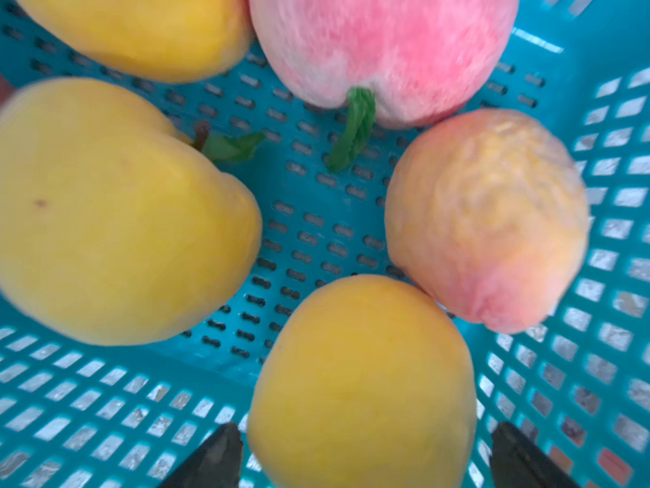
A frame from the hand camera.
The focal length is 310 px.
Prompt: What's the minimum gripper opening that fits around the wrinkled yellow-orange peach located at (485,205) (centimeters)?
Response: Around 6.3 cm across.

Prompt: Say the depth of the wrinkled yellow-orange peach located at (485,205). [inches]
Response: Looks like 3.3 in.

